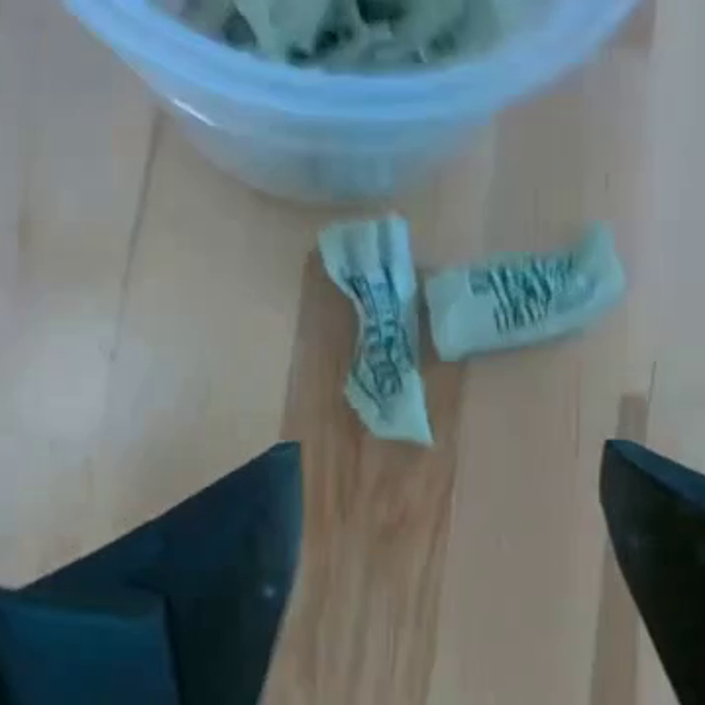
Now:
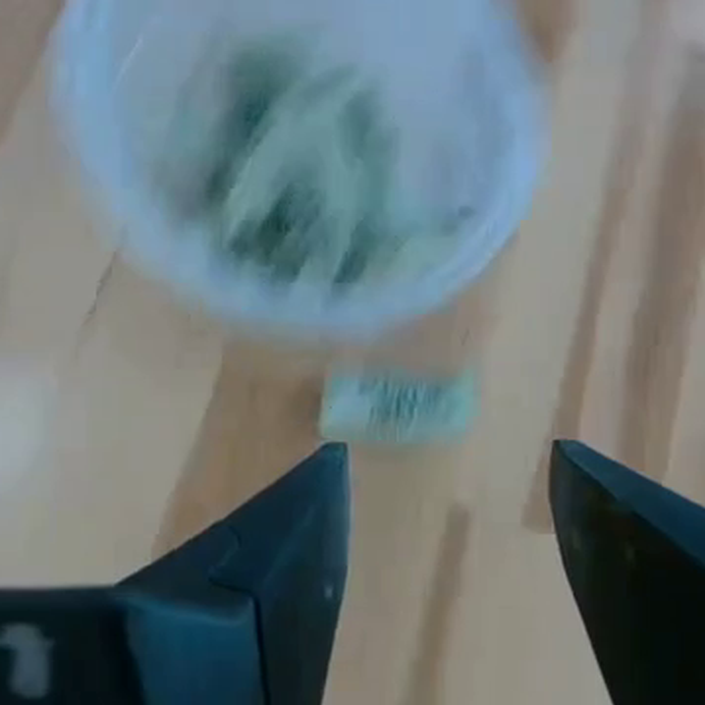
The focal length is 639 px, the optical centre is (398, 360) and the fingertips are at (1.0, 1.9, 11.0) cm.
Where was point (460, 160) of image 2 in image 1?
out of view
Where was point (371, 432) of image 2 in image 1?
[503, 335]
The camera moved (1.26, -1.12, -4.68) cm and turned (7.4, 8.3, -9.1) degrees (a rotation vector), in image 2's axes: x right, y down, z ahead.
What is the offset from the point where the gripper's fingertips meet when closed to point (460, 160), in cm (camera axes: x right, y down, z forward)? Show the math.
In image 1: out of view, so can't triangulate
Depth by eye ≈ 16.9 cm
Right of the camera = (x − centre x) × depth / focal length = (460 − 398) × 16.9 / 639 = 1.6 cm
Down from the camera = (y − centre y) × depth / focal length = (160 − 360) × 16.9 / 639 = -5.3 cm
From the fingertips = (right, down, depth) − fingertips = (1.6, -5.3, 16.9) − (1.0, 1.9, 11.0) = (0.6, -7.2, 5.9) cm
Between the fingers? no
